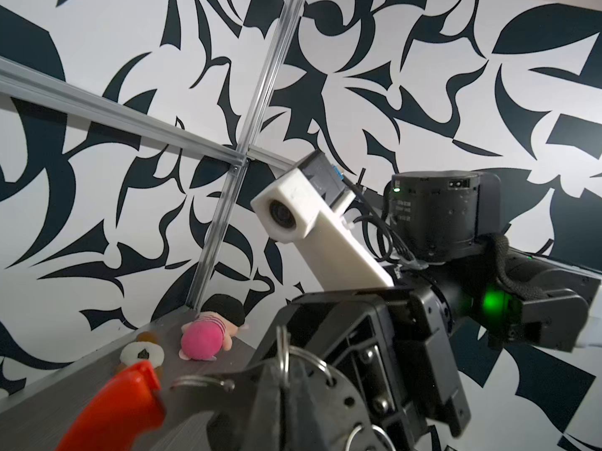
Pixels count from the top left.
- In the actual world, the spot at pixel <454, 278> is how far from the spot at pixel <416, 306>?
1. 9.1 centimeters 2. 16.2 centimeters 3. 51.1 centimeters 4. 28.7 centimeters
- 1. 9.1 centimeters
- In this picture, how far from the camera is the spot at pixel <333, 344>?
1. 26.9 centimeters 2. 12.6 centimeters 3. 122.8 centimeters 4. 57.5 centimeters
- 2. 12.6 centimeters
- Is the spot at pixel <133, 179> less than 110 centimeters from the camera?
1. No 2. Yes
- 2. Yes
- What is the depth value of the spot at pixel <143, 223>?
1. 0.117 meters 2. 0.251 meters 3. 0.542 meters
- 3. 0.542 meters
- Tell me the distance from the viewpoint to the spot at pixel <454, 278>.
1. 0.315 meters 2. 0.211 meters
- 2. 0.211 meters
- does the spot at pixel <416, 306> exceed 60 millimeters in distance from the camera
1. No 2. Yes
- 2. Yes
